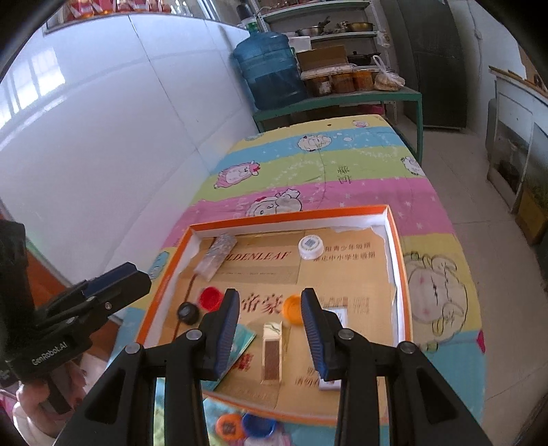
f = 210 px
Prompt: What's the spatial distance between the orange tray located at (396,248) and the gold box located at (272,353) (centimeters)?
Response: 16.2 cm

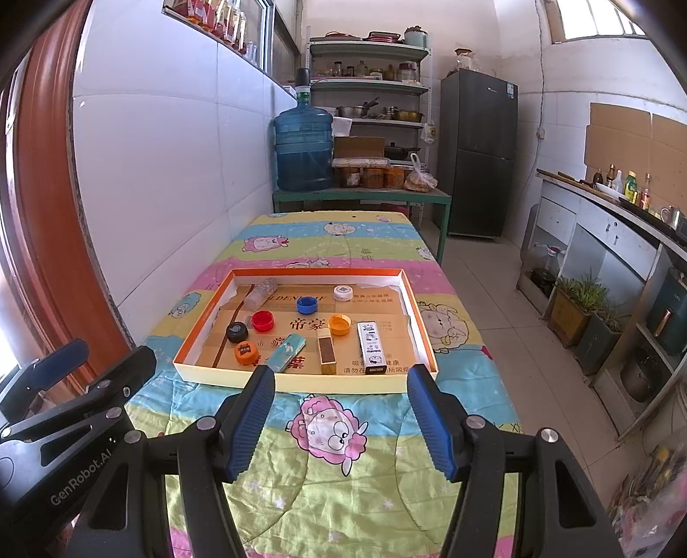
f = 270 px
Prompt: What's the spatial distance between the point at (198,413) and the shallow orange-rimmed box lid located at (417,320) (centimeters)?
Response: 29.4 cm

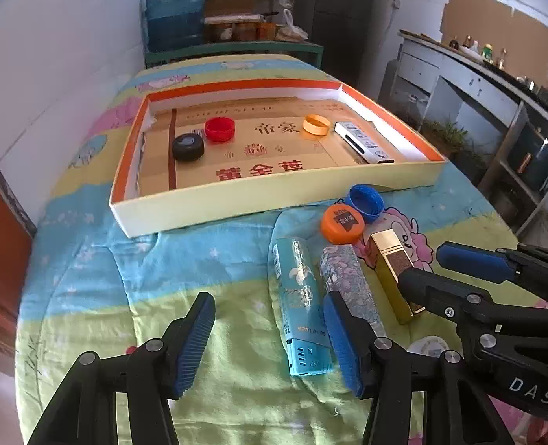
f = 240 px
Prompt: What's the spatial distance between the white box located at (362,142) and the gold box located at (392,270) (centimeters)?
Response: 15.4 cm

